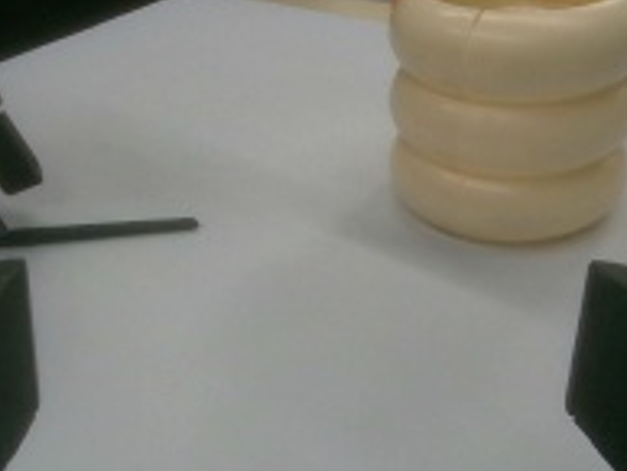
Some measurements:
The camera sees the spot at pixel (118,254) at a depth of 32 centimetres.
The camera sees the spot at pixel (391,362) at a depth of 26 centimetres.
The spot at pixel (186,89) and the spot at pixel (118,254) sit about 20 centimetres from each other.
